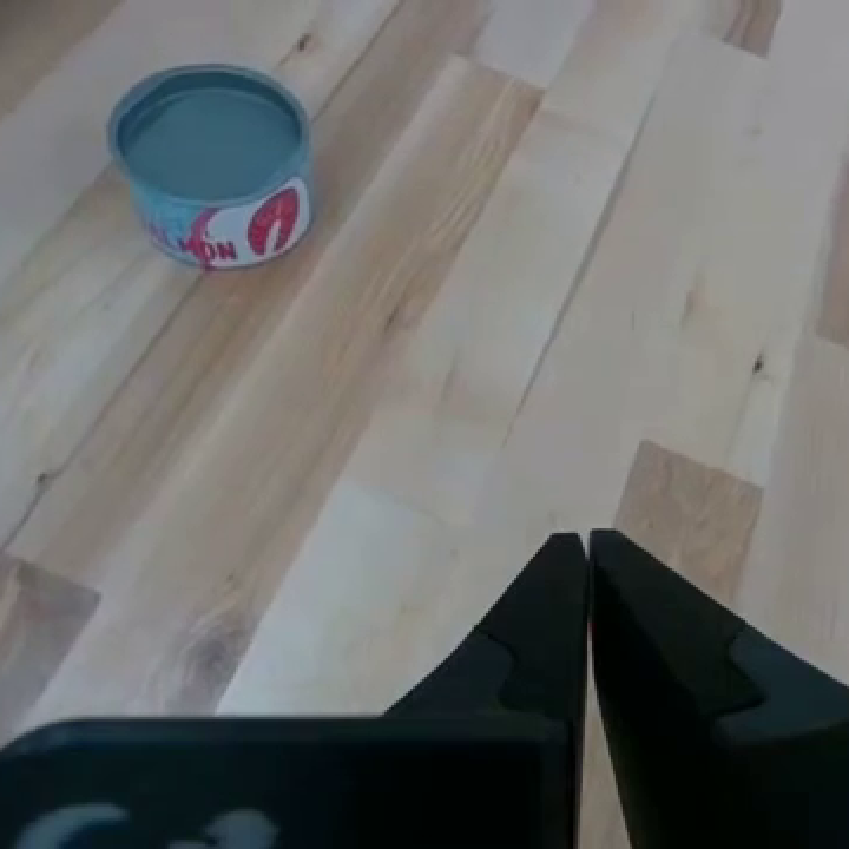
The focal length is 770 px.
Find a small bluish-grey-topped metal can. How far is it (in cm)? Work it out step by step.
Position in the image: (211, 121)
Endpoints: (203, 67), (219, 267)
Size in pixels = √((219 − 203)² + (267 − 67)²) = 201 px
Real size ≈ 7.0 cm
Distance = focal length × real size / size in pixels = 770 × 7.0 / 201 = 26.8 cm
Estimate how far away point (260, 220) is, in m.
0.26
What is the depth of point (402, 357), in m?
0.27
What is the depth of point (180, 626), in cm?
22.3
